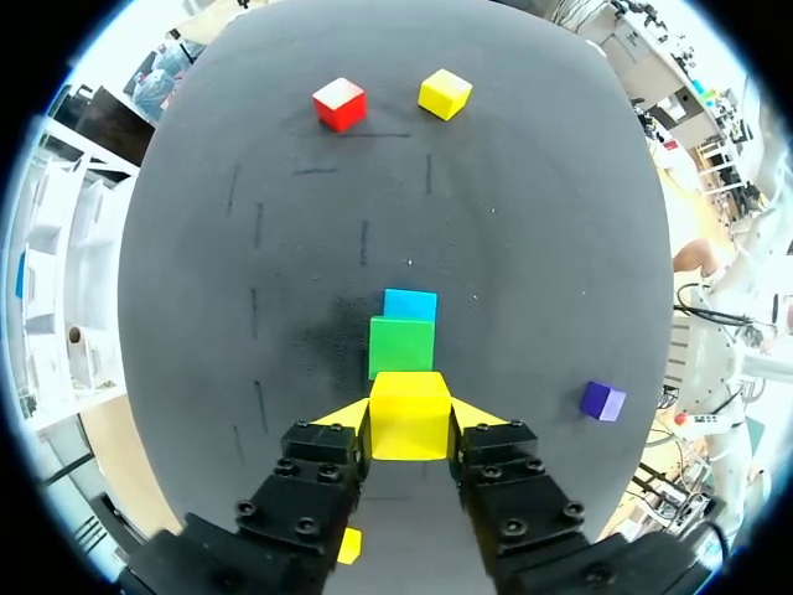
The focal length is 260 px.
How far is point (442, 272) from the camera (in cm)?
18.2
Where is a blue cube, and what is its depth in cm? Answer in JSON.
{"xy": [409, 304], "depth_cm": 15.1}
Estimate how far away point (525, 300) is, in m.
0.187
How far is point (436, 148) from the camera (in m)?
0.180
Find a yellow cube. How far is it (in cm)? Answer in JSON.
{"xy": [409, 403], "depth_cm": 9.2}
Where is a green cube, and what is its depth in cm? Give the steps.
Position in the image: (402, 347)
Endpoints: (371, 347), (433, 350)
Apparent size = √((433 − 371)² + (350 − 347)²) = 62 px
Real size ≈ 2.9 cm
Distance = focal length × real size / apparent size = 260 × 2.9 / 62 = 12.2 cm
